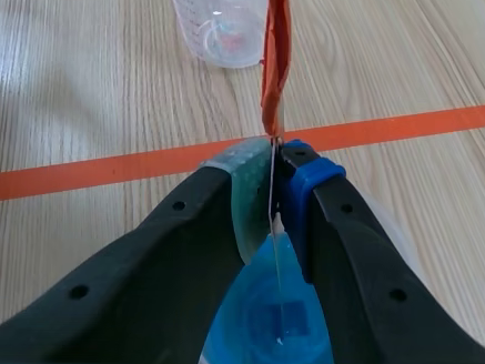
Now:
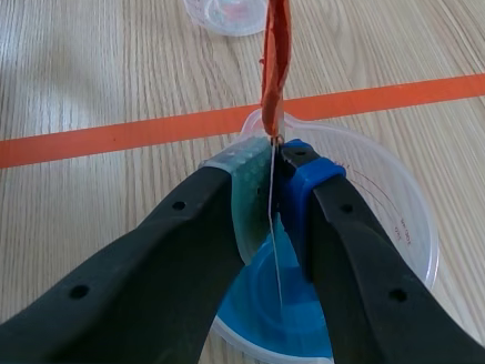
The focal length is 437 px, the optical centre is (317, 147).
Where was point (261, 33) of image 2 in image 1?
[258, 65]
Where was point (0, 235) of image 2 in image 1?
[1, 268]
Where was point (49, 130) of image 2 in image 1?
[50, 161]
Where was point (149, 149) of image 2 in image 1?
[147, 181]
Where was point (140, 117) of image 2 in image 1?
[139, 149]
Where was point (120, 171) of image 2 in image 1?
[118, 203]
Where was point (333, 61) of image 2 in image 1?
[327, 93]
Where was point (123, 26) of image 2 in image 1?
[123, 56]
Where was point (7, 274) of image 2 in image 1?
[7, 307]
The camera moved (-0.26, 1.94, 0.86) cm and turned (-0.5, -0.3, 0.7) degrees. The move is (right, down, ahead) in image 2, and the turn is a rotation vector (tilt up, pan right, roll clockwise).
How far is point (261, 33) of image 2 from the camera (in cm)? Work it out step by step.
Match in image 1: (258, 65)
Lens distortion: small
With the camera's turn undone = (258, 65) rotated by (0.5, 0.3, -0.7) degrees = (259, 62)
Shift in y = 62 - 33 = 29 px
Pixels from centre = 62 - 147 = -85 px
Depth = (focal length * move down - pixels from centre * move ahead) / shift = (437 * 1.94 - (-85) * 0.86) / 29 = (847.78 - (-73.1)) / 29 = 920.88 / 29 = 31.8 cm
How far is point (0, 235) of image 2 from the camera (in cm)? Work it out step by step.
Match in image 1: (1, 268)
Lens distortion: too large to triangulate
Depth by eye ≈ 23.1 cm
